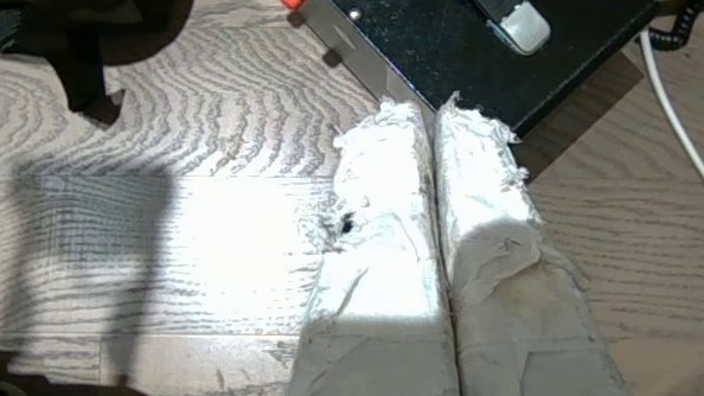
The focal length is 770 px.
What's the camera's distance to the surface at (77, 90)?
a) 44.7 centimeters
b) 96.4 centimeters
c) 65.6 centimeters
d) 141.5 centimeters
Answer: c) 65.6 centimeters
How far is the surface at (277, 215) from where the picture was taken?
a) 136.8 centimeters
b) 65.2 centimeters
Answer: b) 65.2 centimeters
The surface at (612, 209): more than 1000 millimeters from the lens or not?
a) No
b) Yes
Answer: a) No
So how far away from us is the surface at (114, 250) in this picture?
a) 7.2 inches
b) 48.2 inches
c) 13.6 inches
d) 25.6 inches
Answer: d) 25.6 inches
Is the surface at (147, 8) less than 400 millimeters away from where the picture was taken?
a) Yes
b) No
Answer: b) No
